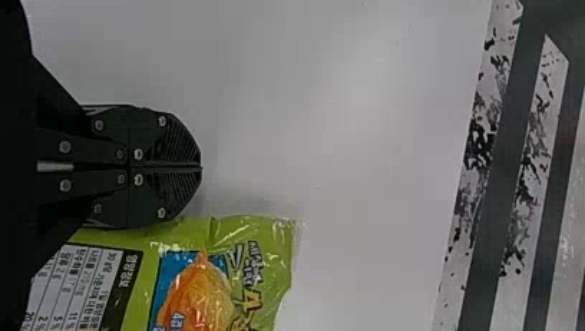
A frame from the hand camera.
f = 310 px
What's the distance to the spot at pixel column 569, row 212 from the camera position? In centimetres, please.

231.8

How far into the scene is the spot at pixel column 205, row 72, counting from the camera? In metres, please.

0.234

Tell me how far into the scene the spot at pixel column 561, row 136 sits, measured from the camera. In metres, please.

2.217

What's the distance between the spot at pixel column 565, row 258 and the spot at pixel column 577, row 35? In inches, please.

66.8

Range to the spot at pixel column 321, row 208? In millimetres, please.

270

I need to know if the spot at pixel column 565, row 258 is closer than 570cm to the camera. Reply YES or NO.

YES.

